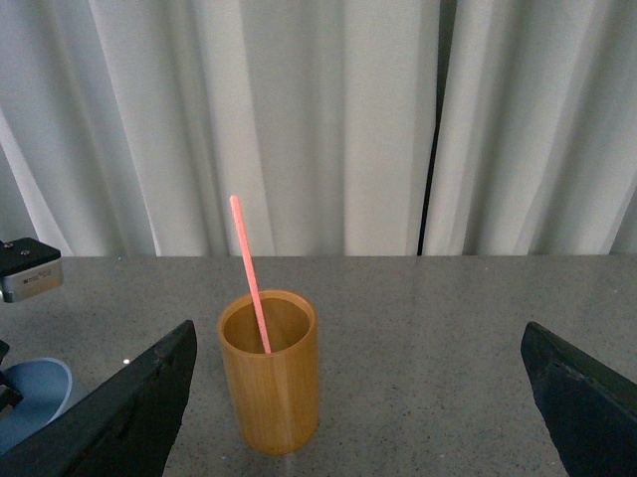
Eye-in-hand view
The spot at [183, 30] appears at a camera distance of 0.513 m.
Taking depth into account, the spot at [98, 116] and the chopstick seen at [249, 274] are 0.427 m apart.
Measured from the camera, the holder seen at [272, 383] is 0.300 m away.
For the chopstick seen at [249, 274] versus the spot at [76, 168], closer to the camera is the chopstick seen at [249, 274].
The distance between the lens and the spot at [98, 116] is 0.588 m.
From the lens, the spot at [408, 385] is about 0.415 m away.
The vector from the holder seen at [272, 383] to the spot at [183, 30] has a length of 0.462 m.
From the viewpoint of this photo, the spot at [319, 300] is 0.543 m away.
